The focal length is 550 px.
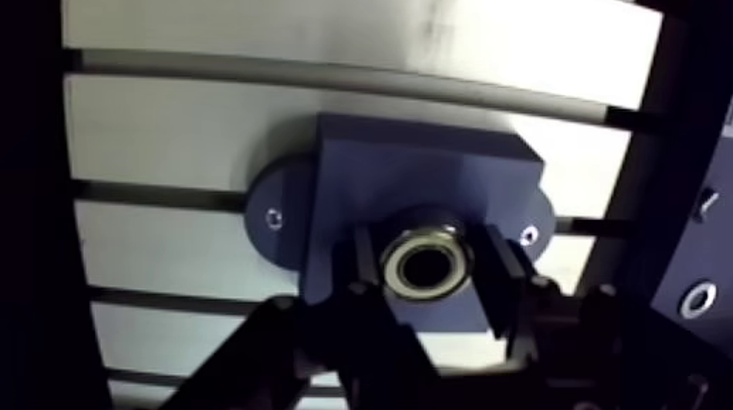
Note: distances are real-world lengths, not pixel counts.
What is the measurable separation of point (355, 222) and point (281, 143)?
0.126 feet

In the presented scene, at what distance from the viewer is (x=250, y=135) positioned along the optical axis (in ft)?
0.602

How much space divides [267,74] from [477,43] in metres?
0.072

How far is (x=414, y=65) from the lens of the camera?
0.583 feet

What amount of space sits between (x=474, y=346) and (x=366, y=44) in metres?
0.150

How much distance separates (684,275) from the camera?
23.8 centimetres

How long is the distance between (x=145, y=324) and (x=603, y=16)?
8.73 inches

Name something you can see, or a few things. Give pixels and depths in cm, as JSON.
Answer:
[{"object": "dark blue housing", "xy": [420, 185], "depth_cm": 17.4}, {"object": "slotted metal table", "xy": [202, 107], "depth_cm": 17.6}]

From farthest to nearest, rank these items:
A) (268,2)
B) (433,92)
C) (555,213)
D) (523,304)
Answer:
(555,213) > (433,92) > (268,2) > (523,304)

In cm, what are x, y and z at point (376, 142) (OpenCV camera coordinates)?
(0.3, -1.9, 16.7)

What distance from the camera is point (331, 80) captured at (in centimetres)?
18.2

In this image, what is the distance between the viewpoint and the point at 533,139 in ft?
0.652

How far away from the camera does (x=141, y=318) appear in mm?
216

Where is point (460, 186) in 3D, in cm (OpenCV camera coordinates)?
(3.1, -0.6, 17.6)

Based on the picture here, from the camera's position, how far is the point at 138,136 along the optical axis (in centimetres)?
17.8

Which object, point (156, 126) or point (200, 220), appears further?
point (200, 220)

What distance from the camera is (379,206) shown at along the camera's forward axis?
0.176 meters

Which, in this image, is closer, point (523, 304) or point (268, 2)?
point (523, 304)
